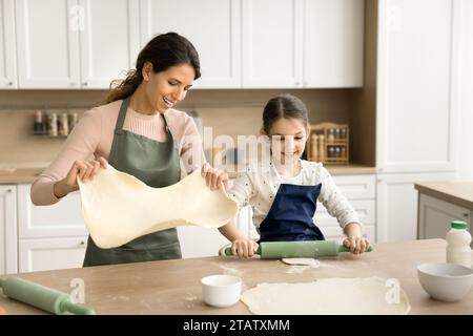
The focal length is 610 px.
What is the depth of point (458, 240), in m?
1.566
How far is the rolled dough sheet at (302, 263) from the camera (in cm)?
163.5
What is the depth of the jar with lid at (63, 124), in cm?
372.1
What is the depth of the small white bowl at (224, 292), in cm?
130.7
